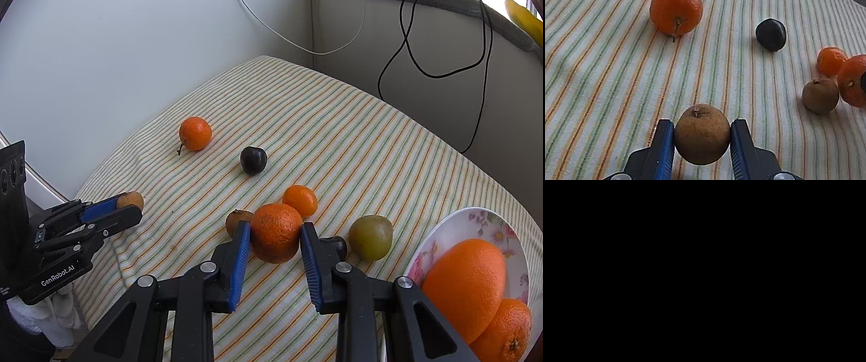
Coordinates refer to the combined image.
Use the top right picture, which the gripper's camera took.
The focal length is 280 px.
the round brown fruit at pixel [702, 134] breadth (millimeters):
24
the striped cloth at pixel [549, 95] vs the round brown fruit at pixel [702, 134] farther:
striped cloth
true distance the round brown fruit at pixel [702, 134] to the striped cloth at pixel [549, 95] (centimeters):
8.7
